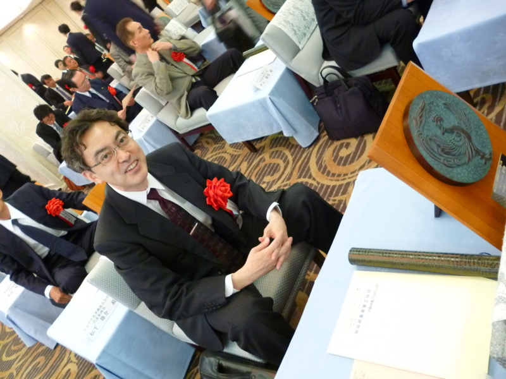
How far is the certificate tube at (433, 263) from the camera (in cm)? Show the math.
Edges: (348, 252), (499, 267)
Real size ≈ 34.9 cm
Apparent size = √((499 − 348)² + (267 − 252)²) = 152 px
Focal length ≈ 410 px
Depth = focal length × real size / apparent size = 410 × 34.9 / 152 = 94.1 cm
